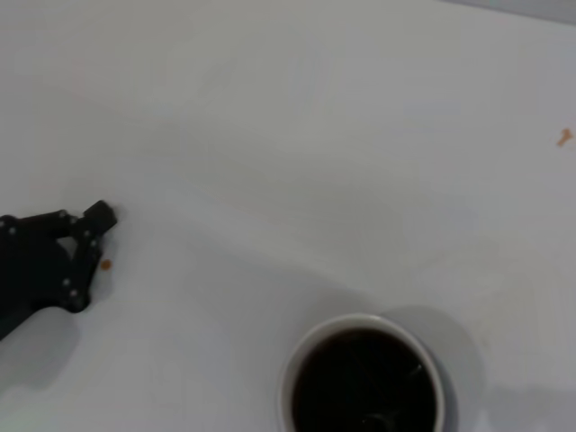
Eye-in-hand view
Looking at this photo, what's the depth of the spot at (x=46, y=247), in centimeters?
The spot at (x=46, y=247) sits about 37.4 cm away.

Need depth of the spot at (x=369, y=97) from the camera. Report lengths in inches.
About 16.3 in.

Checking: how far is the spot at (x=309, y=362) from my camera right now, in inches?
I'd say 13.2 in.

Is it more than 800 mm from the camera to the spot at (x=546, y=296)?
No.

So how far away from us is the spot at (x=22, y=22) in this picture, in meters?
About 0.542 m.

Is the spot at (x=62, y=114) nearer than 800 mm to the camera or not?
Yes.

